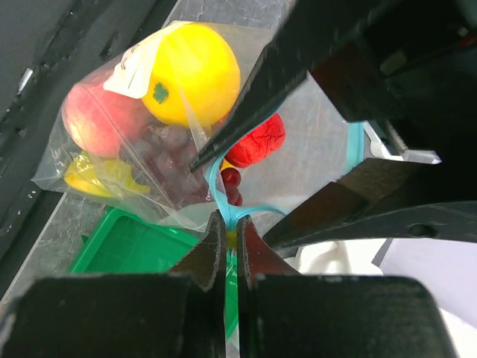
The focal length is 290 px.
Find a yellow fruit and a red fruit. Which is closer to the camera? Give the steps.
Yellow fruit: at (196, 71), depth ≈ 19.1 cm
Red fruit: at (265, 139), depth ≈ 23.7 cm
Comparison: 19.1 < 23.7
Closer to the camera: yellow fruit
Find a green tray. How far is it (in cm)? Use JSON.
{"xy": [124, 245], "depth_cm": 36.5}
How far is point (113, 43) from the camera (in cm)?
30.9
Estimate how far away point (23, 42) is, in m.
0.269
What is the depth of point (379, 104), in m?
0.121
